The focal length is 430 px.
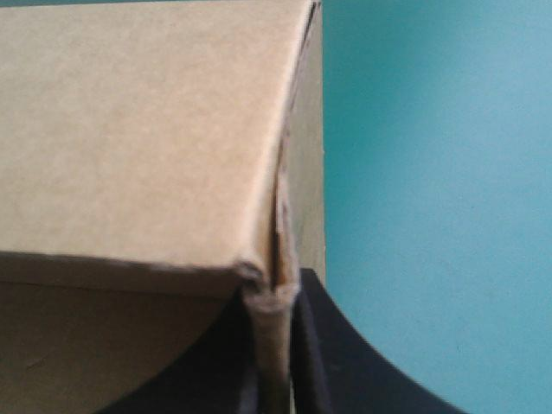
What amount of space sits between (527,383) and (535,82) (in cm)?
23.9

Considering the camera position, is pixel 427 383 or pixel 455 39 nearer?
pixel 427 383

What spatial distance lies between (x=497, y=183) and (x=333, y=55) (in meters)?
0.182

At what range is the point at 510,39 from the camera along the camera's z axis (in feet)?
1.231

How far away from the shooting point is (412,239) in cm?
27.5

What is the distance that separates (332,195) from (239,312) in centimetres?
21.4

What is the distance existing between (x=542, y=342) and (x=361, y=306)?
95 millimetres

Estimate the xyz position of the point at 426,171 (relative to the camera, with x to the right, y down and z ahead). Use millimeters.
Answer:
(107, -25, 304)

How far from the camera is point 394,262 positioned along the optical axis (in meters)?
0.267

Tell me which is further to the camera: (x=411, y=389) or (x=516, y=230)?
(x=516, y=230)

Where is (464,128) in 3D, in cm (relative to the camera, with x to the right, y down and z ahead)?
(14.2, -6.0, 32.3)

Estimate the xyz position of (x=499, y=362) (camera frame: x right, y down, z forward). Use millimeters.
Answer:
(117, 81, 230)

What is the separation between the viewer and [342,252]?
0.899 feet

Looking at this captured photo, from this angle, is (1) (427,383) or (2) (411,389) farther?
(1) (427,383)

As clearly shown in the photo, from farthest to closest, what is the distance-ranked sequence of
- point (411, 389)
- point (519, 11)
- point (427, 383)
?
1. point (519, 11)
2. point (427, 383)
3. point (411, 389)

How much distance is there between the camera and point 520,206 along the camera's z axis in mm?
281

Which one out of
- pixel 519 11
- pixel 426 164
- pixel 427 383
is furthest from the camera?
pixel 519 11

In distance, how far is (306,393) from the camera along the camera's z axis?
0.079 meters

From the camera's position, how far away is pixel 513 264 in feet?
0.853

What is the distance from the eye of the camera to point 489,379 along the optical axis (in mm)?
226

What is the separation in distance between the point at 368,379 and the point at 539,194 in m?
0.270

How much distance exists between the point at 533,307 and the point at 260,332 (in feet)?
0.712

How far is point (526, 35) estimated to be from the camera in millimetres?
377
